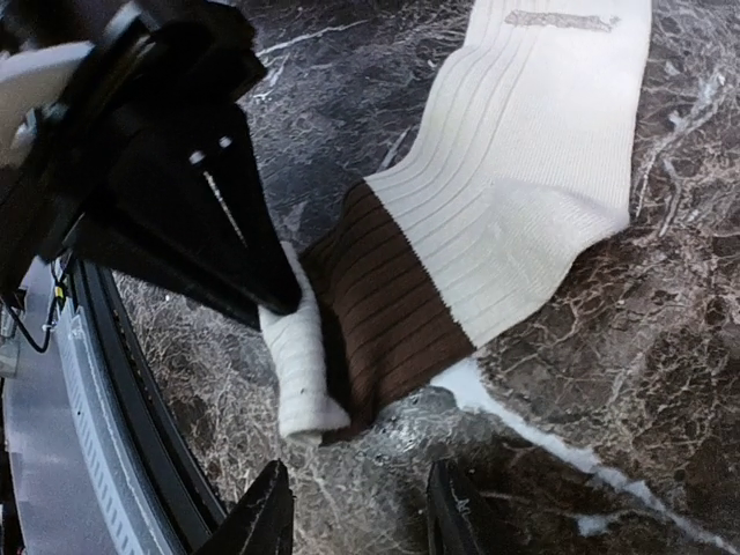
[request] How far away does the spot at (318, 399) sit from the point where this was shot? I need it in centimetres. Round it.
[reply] Its depth is about 11 centimetres.
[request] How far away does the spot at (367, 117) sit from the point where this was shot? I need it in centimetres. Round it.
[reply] Close to 17 centimetres.
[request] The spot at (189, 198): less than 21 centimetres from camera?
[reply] yes
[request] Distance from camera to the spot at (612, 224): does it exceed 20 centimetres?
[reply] no
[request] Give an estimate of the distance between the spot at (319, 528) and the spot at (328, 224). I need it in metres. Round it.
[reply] My estimate is 0.12 metres.
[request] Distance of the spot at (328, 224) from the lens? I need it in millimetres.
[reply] The spot at (328, 224) sits about 162 millimetres away.
